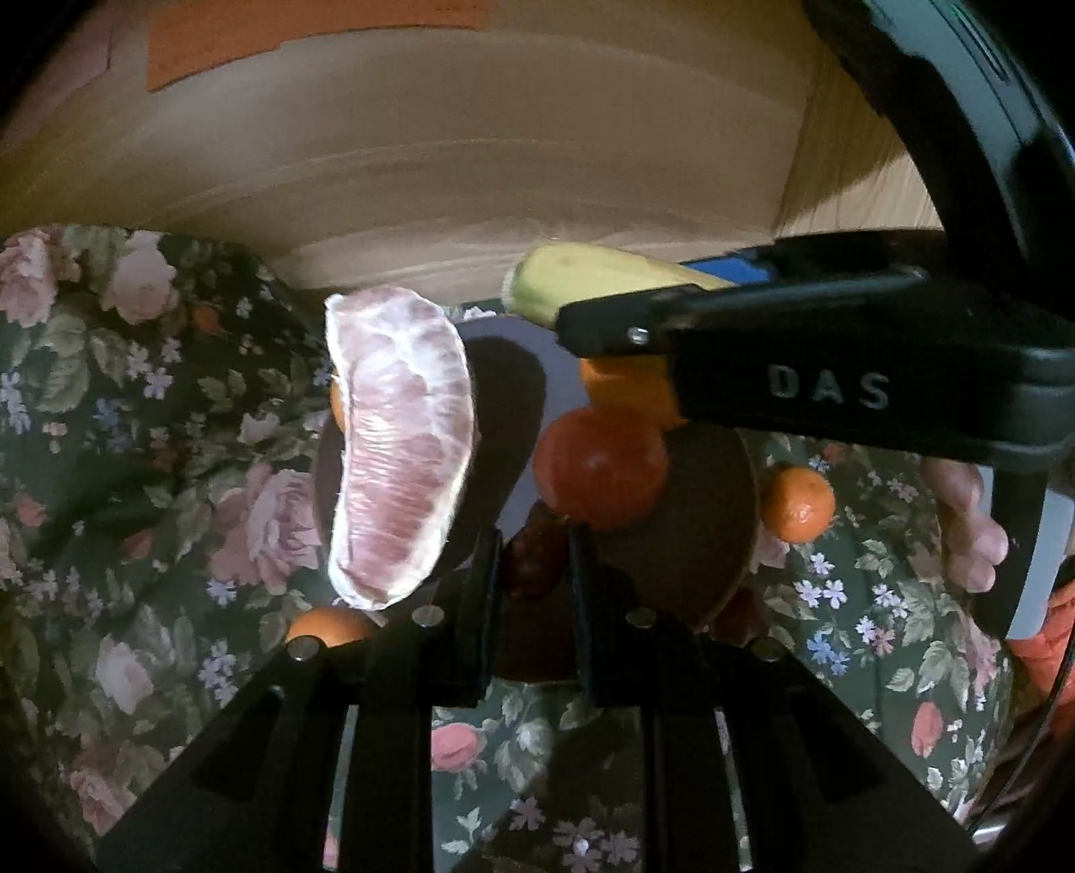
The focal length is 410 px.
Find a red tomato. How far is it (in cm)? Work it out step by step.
Pixel: (598, 462)
Edges: (532, 467), (666, 470)
Span in the image = √((666 - 532)² + (470 - 467)²) = 134 px
True span ≈ 4.9 cm
Depth = focal length · true span / span in the image = 410 · 4.9 / 134 = 15.0 cm
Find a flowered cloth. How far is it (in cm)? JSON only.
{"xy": [218, 426], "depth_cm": 16.9}
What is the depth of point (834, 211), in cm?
27.0
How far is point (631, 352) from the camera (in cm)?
11.0
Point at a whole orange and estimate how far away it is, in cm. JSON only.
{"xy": [800, 501], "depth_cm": 15.4}
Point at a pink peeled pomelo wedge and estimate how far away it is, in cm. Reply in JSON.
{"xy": [397, 352], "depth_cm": 12.6}
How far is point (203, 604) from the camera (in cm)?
11.8
